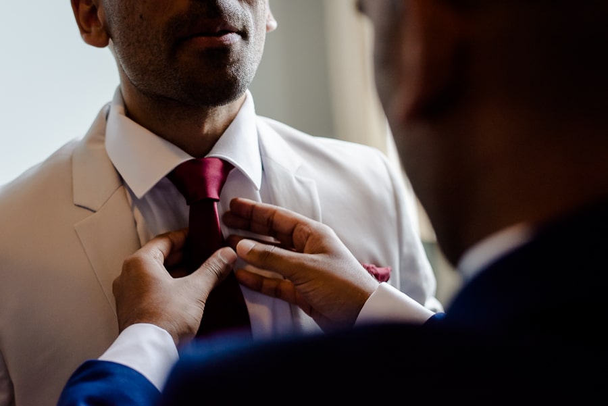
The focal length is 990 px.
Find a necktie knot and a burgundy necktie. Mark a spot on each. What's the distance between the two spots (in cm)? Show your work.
Necktie knot: pixel (200, 178), depth ≈ 93.4 cm
Burgundy necktie: pixel (209, 240), depth ≈ 91.4 cm
Gap in the image plane ≈ 5.8 cm
Depth gap = 93.4 − 91.4 = 2.0 cm
Total distance = √(gap in the image plane² + depth gap²) = √(5.8² + 2.0²) = 6.1 cm
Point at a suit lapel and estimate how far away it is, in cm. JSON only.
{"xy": [103, 207], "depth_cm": 93.4}
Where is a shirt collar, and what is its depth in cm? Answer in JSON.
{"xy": [165, 155], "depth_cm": 95.1}
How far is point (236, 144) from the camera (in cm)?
97.8
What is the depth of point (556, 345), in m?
0.55
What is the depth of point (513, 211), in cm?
58.2
